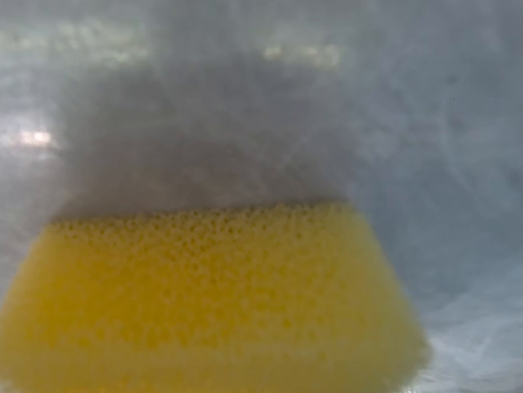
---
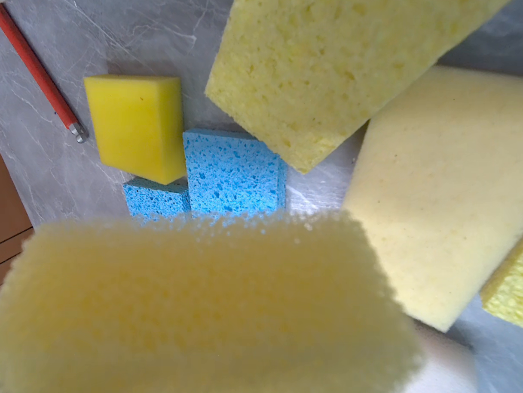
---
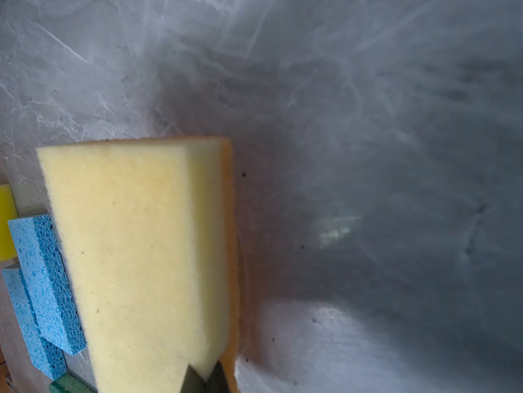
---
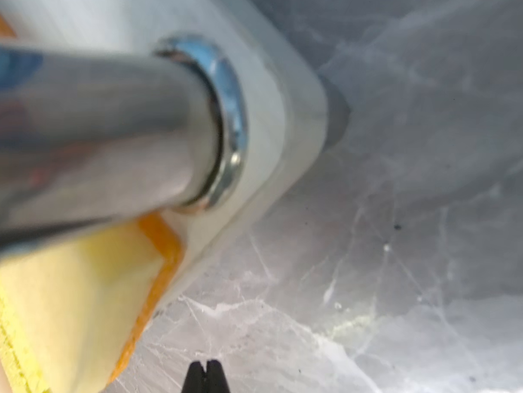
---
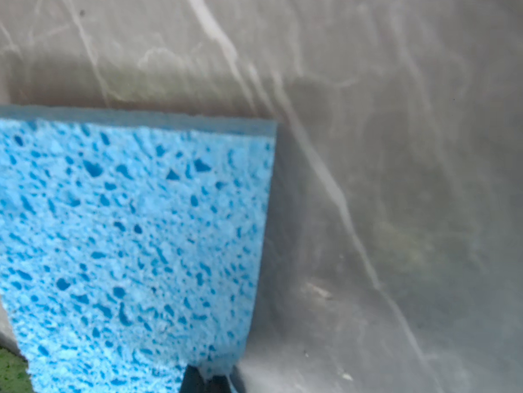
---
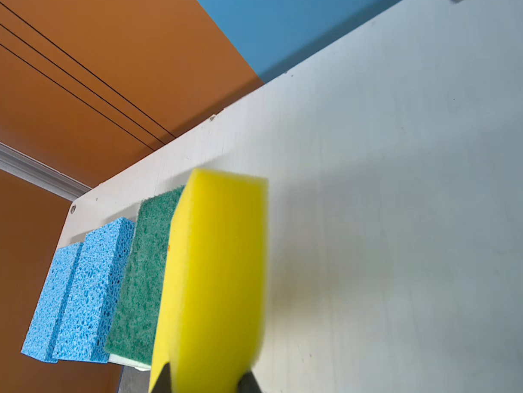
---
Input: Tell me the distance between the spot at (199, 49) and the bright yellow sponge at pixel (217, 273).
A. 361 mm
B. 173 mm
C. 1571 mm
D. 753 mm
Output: A. 361 mm
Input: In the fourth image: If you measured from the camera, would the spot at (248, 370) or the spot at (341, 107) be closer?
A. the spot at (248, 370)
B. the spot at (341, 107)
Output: B. the spot at (341, 107)
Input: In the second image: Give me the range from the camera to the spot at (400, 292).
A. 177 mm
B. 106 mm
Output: A. 177 mm
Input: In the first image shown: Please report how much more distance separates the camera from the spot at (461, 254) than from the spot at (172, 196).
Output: 24 mm
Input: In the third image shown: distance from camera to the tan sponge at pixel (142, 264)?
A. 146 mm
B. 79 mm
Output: B. 79 mm
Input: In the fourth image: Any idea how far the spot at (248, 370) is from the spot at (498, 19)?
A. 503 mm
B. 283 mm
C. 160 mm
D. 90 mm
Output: C. 160 mm
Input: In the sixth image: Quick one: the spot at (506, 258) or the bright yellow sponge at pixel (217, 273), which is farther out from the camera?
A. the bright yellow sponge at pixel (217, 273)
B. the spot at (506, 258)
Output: B. the spot at (506, 258)
